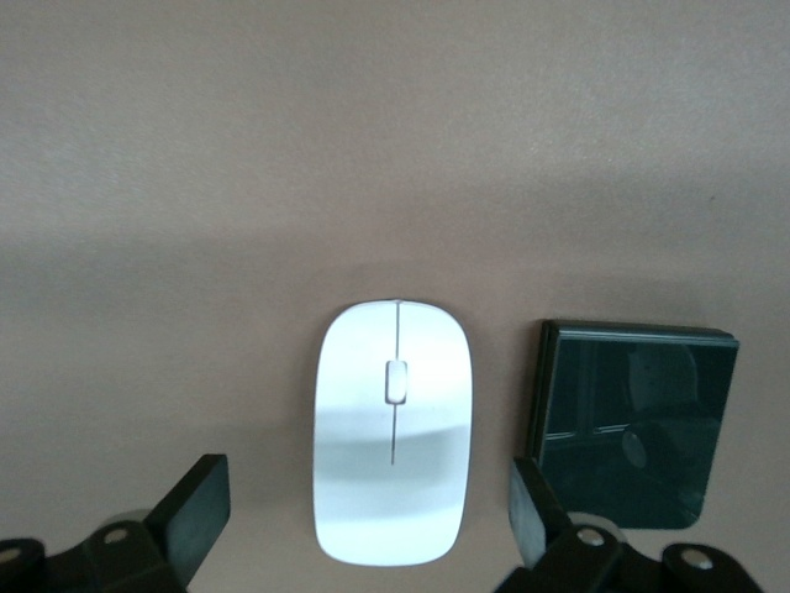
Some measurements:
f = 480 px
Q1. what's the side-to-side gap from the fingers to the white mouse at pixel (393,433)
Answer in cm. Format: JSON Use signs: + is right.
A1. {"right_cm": 0.8}

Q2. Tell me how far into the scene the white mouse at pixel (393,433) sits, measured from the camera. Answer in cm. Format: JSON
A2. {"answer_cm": 16.6}

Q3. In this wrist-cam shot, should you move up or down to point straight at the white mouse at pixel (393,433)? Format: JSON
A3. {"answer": "up"}

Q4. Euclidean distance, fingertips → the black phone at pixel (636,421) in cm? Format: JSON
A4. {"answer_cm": 10.6}

